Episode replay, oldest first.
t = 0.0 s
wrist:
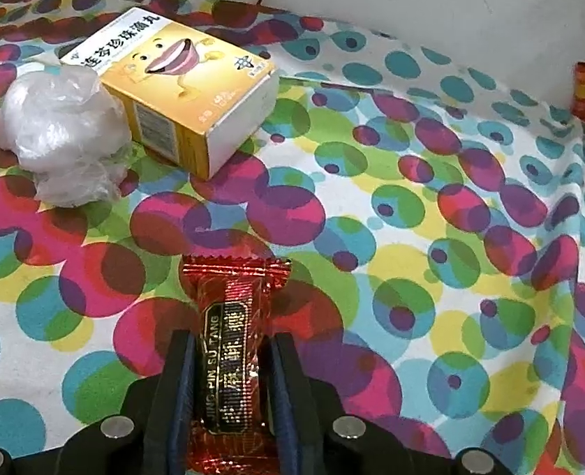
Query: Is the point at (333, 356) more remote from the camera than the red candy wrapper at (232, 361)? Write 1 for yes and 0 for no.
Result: 1
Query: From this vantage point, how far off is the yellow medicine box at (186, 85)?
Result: 6.2 in
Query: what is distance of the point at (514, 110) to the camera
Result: 10.0 in
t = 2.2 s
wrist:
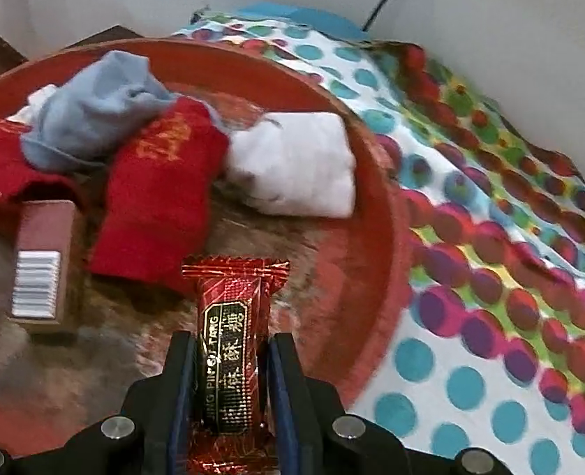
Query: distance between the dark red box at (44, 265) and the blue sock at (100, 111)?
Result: 3.1 in
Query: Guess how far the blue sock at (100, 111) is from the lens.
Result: 7.3 in
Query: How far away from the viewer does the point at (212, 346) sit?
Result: 4.2 in
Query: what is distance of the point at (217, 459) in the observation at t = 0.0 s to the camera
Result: 3.9 in
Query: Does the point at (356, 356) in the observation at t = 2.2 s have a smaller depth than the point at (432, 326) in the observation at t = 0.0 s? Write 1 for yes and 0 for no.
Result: 0
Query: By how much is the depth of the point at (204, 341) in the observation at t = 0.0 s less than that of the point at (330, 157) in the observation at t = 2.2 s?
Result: 5.0 in
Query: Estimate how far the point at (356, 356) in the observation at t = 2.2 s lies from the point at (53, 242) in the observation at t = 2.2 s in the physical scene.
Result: 5.8 in
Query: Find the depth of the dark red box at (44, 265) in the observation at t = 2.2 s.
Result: 6.9 in
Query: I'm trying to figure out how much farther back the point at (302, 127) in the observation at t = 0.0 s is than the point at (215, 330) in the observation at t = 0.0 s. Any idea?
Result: 3.6 in
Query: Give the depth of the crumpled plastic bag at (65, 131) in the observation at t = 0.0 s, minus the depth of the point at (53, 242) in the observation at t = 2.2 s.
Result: -1.8 in
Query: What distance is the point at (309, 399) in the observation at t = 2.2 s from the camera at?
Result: 3.5 in
